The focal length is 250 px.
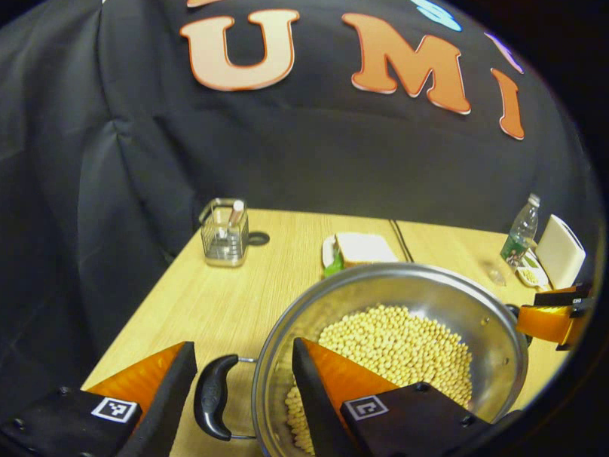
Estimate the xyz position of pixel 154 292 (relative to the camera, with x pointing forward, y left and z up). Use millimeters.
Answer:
(296, 220, -111)

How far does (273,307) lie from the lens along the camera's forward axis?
1.039 feet

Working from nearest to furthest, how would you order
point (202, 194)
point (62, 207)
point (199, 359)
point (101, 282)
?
point (199, 359)
point (62, 207)
point (101, 282)
point (202, 194)

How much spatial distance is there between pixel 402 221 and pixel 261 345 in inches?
21.34

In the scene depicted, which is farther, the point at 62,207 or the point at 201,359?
the point at 62,207

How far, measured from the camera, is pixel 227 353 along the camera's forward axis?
0.23 m

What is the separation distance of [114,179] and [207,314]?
473mm

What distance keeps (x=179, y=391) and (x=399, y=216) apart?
0.66 metres

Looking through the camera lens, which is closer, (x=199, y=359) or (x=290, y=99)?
(x=199, y=359)

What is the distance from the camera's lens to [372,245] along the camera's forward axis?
0.43 metres

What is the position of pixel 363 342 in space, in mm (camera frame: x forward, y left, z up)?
(219, -70, -130)

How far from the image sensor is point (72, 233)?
32.6 cm

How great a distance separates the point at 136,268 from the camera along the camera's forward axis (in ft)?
1.73

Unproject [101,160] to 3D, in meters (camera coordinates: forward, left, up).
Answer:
(0.401, 0.472, 0.204)

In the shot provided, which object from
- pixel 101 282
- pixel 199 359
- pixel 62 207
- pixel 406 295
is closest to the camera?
pixel 199 359

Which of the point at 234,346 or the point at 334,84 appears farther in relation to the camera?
the point at 334,84

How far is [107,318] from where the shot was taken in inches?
15.69

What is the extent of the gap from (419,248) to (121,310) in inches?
30.66

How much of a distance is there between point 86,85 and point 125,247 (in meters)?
0.53

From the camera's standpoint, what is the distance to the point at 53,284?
263 millimetres

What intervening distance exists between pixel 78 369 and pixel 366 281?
649mm

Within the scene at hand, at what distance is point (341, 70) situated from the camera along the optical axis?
0.43 meters

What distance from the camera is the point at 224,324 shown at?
273mm
